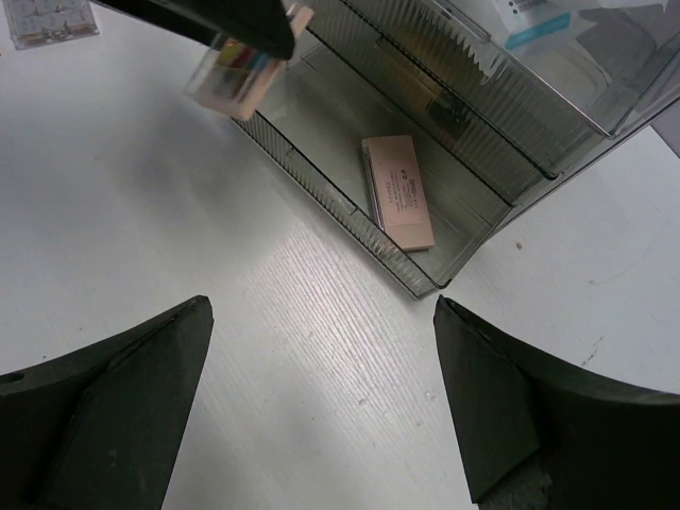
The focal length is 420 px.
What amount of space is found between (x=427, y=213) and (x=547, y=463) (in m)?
0.299

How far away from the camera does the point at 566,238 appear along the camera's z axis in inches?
15.17

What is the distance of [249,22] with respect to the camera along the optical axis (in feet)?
0.632

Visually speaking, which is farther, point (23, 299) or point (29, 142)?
point (29, 142)

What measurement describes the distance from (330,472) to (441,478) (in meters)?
0.084

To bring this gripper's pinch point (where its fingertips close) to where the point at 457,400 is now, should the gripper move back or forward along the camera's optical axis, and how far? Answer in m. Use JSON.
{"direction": "back", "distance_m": 0.027}

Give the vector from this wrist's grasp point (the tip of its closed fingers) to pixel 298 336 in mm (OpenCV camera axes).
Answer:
(-27, 43, 180)

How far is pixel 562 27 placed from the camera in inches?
9.95

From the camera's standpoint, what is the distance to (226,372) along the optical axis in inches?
12.40

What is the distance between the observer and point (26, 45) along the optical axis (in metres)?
0.373

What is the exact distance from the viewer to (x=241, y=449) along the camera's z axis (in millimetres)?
300

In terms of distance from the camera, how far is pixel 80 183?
0.343m

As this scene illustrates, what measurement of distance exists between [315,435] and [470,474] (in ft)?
0.717

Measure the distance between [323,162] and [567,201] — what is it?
9.34 inches

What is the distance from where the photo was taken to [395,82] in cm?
31.8

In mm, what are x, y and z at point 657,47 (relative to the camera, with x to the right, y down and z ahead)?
(183, -124, 238)

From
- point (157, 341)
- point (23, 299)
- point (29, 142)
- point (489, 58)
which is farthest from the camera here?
point (29, 142)

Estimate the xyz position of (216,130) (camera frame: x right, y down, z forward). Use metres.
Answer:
(-0.112, -0.118, 0.372)

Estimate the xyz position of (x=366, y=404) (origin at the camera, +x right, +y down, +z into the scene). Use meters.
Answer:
(0.020, 0.110, 0.321)

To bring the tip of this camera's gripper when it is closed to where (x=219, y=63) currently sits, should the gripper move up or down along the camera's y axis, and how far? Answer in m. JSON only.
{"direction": "up", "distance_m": 0.131}

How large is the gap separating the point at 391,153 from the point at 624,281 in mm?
245

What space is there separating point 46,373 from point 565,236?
410 millimetres

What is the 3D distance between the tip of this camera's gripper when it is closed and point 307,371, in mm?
187

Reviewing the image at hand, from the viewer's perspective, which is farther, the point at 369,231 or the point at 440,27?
the point at 369,231

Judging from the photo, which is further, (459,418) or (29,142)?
(29,142)

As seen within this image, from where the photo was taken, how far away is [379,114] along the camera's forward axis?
0.399m

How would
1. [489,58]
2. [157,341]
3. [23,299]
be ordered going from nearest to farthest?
[157,341]
[489,58]
[23,299]
